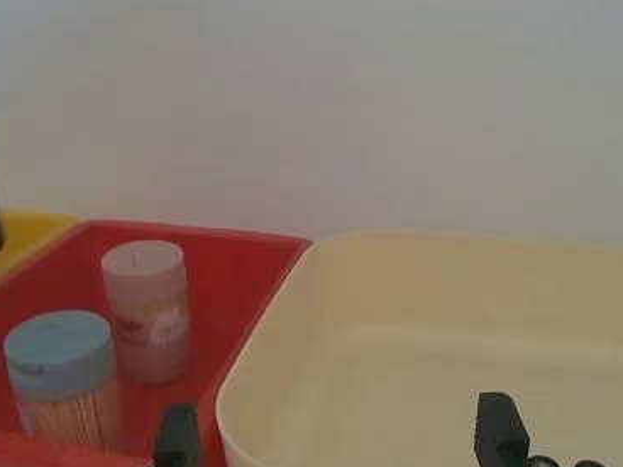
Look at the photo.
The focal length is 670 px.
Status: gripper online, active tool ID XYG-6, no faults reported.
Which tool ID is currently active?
XYG-6
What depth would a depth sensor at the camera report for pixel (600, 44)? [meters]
0.42
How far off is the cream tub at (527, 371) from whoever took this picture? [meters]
0.43
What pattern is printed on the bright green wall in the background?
The wall is plain and whitish, not green.
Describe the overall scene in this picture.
Several open plastic bins in different colours sit side by side in front of a plain, pale wall. One of them holds two small lidded containers, while the large one on the right looks mostly empty. Dark gripper tips show along the bottom edge.
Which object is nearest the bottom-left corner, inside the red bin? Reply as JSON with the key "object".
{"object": "toothpick container"}
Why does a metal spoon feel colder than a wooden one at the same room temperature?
Metal conducts heat away from your hand faster than wood does.
